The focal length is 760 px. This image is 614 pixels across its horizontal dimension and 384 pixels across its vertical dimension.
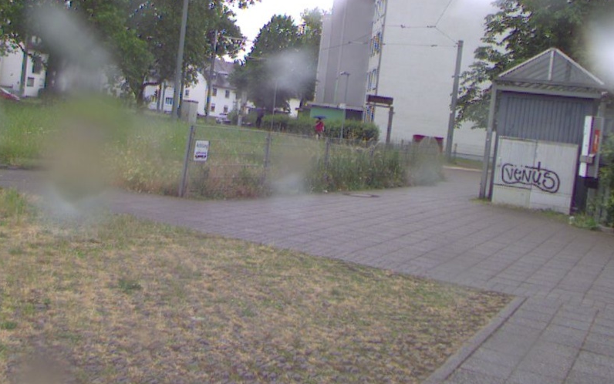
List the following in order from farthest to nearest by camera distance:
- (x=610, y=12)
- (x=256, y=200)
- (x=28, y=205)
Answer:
1. (x=610, y=12)
2. (x=256, y=200)
3. (x=28, y=205)

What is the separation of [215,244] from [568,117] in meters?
10.3

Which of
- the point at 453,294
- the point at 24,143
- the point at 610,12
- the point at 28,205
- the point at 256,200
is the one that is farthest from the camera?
the point at 610,12

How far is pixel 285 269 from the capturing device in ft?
24.3

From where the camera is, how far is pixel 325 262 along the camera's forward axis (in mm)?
7915

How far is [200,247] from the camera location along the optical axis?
7970 mm

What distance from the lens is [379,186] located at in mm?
18464

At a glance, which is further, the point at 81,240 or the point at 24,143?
the point at 24,143

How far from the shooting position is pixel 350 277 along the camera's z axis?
7384 mm

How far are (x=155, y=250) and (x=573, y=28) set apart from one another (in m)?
38.7

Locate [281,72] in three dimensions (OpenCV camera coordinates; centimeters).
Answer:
(-267, -1117, 7359)

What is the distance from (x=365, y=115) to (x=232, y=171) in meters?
47.5

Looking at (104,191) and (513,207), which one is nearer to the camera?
(104,191)

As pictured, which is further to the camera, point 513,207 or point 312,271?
point 513,207

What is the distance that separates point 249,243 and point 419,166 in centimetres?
1389

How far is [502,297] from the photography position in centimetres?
737

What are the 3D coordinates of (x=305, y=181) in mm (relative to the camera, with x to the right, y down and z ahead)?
(-74, -221, 15541)

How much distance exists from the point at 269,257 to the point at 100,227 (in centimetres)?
191

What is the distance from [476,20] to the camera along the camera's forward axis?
55.0 meters

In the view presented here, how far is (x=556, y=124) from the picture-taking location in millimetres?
16215

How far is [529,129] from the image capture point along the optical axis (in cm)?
1641

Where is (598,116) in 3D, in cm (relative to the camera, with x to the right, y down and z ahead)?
(607, -156, 1654)

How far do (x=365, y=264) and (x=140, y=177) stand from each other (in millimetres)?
5318
